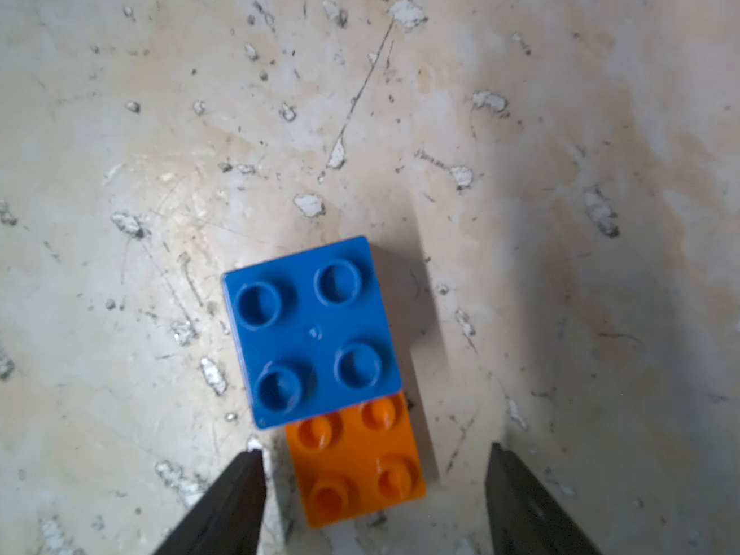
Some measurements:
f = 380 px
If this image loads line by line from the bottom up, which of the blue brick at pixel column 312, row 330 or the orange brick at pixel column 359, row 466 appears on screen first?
The orange brick
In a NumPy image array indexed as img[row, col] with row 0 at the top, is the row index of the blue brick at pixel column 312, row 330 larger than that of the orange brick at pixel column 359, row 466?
No
